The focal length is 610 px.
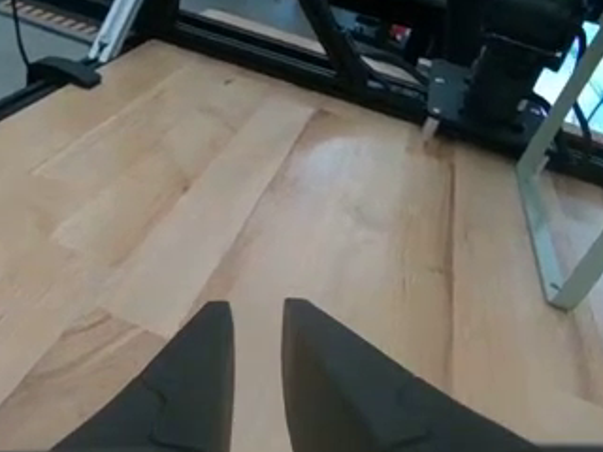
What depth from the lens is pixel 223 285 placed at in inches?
13.38

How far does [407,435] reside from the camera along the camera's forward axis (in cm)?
6.5

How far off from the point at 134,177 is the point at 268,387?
0.18 meters

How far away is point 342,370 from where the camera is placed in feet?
0.26

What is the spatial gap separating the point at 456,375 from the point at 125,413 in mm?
297

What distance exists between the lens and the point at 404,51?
0.98m

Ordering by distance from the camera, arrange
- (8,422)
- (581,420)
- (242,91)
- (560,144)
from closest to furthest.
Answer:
(8,422), (581,420), (242,91), (560,144)

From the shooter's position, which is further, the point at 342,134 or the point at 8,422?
the point at 342,134

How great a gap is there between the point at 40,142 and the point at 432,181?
0.31 m

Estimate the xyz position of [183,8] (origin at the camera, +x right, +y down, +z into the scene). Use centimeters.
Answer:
(-13.0, -24.0, 66.4)

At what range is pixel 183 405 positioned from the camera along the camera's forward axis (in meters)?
0.07

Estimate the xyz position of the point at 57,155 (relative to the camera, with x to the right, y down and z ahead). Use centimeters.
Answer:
(-16.6, -4.8, 39.8)

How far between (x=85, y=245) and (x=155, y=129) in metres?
0.17

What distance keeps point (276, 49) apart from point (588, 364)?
431mm

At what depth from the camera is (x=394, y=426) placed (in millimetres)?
67

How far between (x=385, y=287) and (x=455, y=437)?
32.2 centimetres

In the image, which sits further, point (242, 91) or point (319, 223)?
point (242, 91)

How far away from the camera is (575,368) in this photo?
376 mm

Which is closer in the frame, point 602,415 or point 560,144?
point 602,415

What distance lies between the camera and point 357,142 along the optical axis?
556 mm

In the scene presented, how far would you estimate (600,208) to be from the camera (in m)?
0.58

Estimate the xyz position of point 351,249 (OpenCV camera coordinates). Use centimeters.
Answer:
(3.1, 1.5, 40.9)

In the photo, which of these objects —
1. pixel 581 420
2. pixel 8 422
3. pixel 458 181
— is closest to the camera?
pixel 8 422
